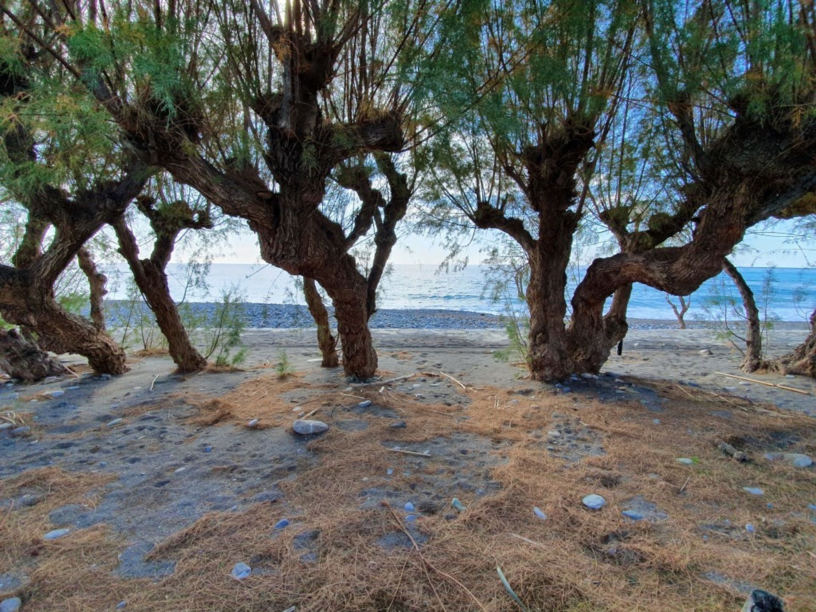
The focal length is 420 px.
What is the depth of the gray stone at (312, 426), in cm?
327.9
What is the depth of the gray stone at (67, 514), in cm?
218.9
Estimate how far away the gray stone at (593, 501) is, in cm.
228.5
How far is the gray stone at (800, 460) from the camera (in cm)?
282.4
